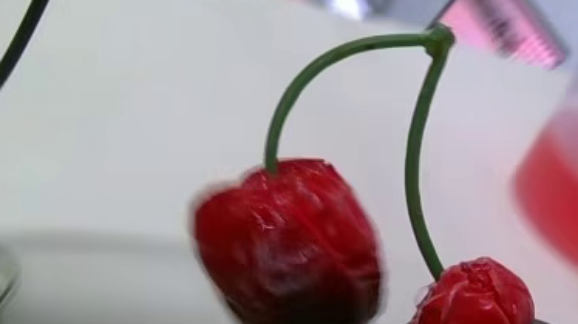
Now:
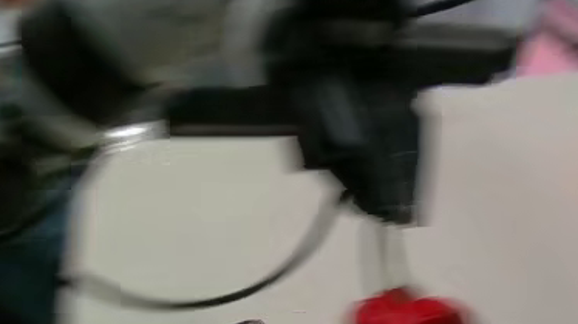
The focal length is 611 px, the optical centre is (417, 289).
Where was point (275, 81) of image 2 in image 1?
out of view
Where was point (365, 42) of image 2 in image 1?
out of view
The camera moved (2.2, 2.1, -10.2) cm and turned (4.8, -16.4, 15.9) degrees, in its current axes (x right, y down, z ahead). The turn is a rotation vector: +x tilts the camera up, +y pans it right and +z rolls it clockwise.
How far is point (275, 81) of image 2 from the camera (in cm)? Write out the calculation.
Match in image 1: out of view, so can't triangulate
Depth ≈ 18.7 cm
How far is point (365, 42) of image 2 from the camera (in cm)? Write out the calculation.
Match in image 1: out of view, so can't triangulate
Depth ≈ 18.6 cm
